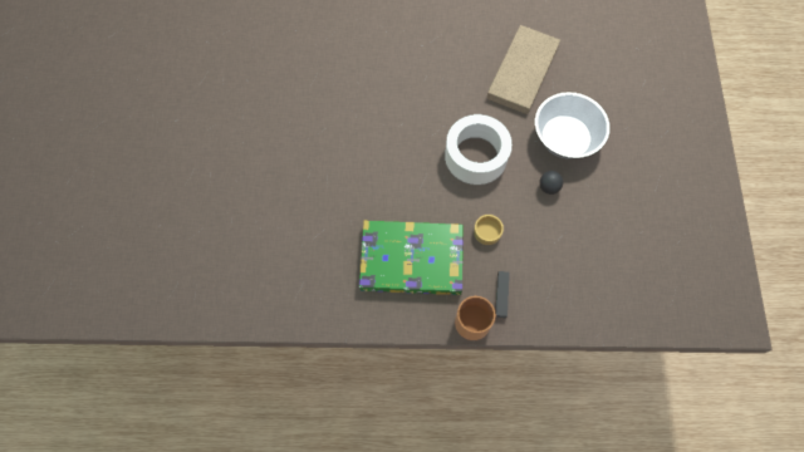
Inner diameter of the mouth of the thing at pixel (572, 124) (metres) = 0.120
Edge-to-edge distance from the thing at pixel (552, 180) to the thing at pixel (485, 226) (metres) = 0.094
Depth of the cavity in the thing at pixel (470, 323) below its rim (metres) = 0.045
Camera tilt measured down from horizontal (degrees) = 68
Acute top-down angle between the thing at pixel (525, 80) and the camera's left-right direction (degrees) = 65
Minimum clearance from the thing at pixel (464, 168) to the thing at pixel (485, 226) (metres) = 0.065
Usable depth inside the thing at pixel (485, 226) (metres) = 0.016
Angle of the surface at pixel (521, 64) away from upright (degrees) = 90
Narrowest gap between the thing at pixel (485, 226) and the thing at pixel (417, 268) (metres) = 0.020
